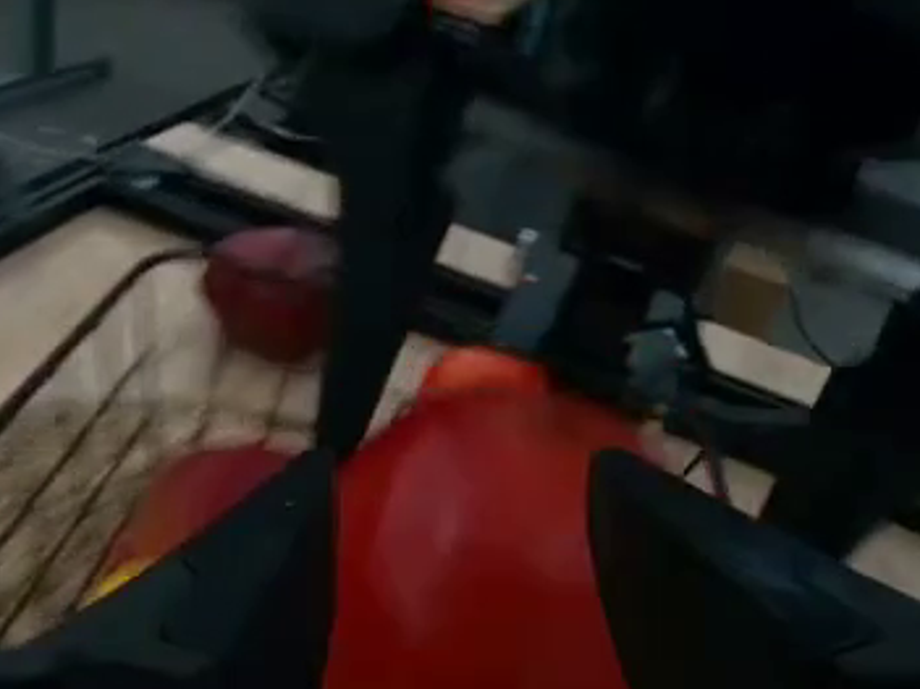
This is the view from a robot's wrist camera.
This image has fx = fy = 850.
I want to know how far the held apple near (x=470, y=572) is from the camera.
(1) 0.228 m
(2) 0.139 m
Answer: 2
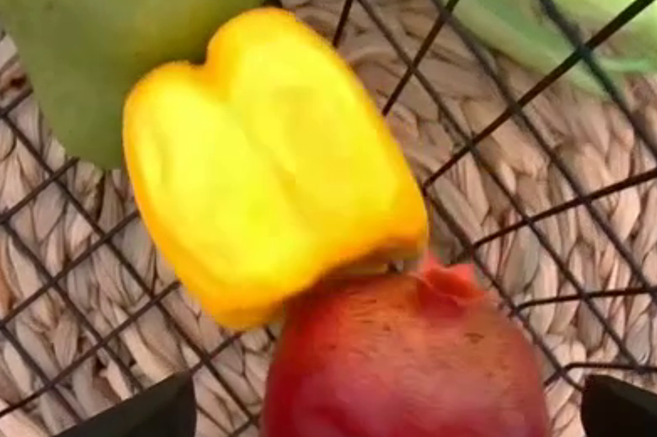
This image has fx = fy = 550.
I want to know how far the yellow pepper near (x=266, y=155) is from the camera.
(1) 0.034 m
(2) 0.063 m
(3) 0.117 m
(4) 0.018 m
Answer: 3
